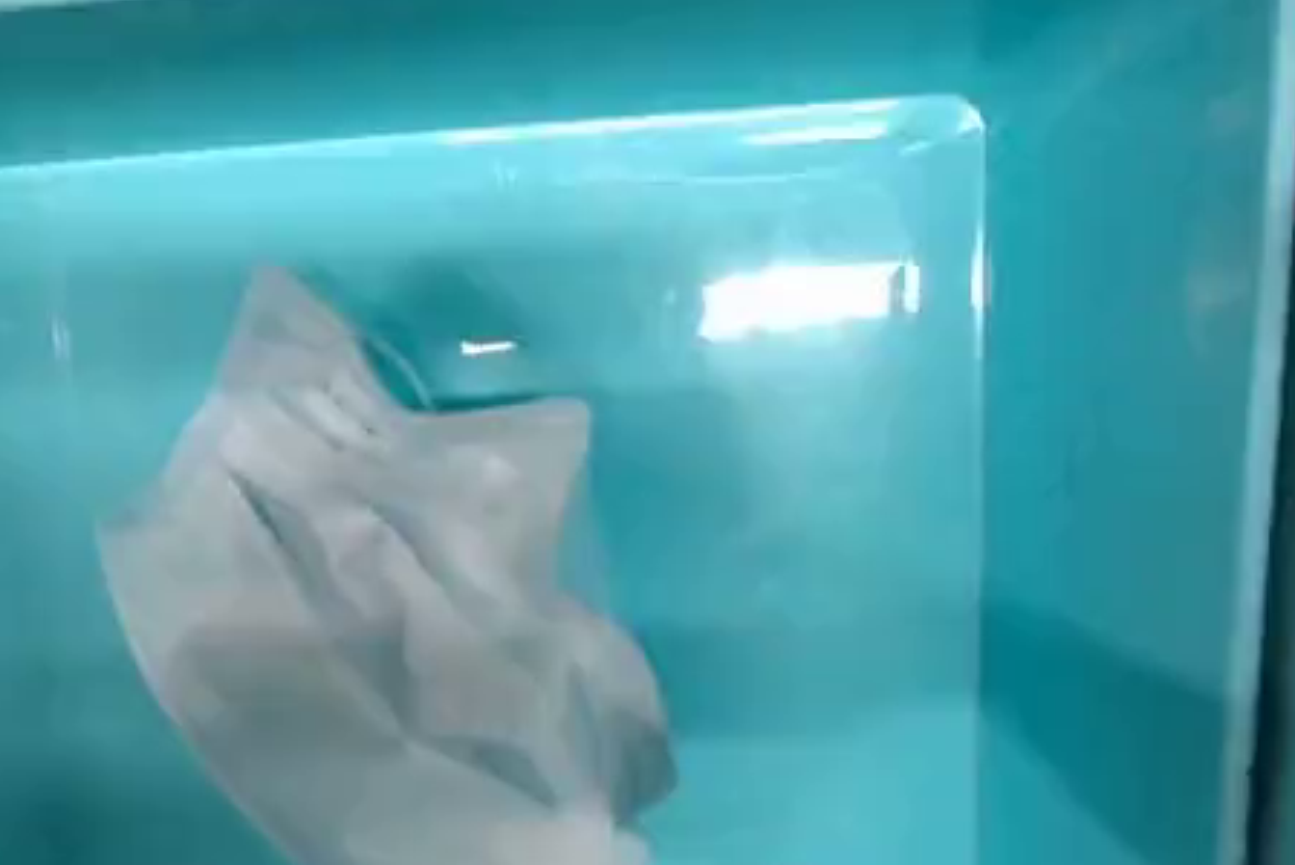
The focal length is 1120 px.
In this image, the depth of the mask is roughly 0.253 m.
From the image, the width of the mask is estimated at 0.140 m.
